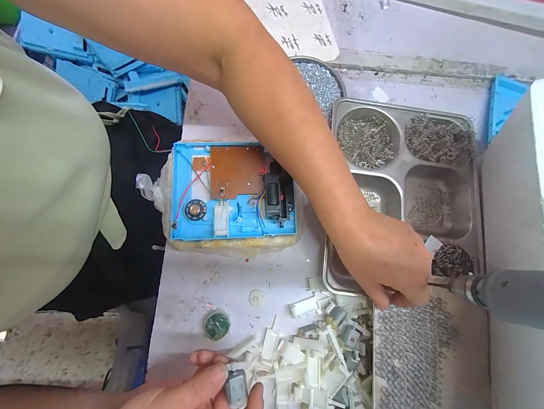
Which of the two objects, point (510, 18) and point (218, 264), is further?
point (510, 18)

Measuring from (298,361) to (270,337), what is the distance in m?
0.045

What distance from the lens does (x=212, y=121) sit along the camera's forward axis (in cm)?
37.7

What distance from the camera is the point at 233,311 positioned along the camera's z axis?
32.0 cm

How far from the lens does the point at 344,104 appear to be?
356 mm

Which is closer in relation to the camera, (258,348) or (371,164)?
(258,348)

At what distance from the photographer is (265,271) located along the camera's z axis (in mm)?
335

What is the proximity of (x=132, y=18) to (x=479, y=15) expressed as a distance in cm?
58.9

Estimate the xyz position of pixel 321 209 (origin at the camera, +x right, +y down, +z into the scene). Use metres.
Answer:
(0.050, 0.005, 0.237)

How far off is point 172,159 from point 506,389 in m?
0.517

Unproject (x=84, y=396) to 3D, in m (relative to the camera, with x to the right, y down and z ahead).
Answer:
(-0.193, 0.197, 0.240)

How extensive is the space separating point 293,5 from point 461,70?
1.069 ft

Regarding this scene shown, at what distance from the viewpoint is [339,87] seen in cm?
38.1

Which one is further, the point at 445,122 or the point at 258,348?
the point at 445,122

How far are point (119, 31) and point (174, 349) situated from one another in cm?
34.5

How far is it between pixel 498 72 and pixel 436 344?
1.559 feet

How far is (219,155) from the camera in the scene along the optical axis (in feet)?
1.063

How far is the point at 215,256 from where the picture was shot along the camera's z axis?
33.3cm

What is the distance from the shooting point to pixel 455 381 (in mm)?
283

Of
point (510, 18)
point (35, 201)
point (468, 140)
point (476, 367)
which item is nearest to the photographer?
point (35, 201)

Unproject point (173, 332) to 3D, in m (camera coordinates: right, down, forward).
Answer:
(-0.130, 0.169, 0.308)

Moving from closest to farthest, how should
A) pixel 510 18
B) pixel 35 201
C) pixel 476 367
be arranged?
pixel 35 201 → pixel 476 367 → pixel 510 18

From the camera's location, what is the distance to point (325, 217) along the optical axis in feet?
0.778
